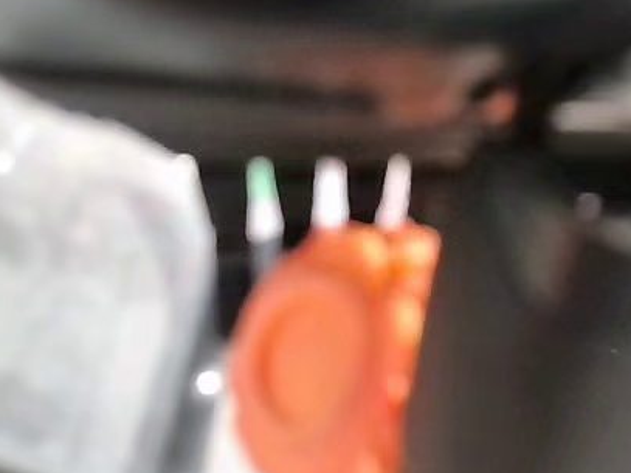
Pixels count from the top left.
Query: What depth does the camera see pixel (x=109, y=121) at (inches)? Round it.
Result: ~3 inches
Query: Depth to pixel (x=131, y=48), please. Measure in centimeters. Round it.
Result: ~5 centimeters
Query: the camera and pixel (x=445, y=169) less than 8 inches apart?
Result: yep
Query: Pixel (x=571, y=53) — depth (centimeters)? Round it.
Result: ~5 centimeters
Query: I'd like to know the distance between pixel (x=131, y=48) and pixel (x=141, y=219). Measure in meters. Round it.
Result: ~0.80 meters
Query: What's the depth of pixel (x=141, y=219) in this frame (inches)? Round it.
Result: ~32 inches
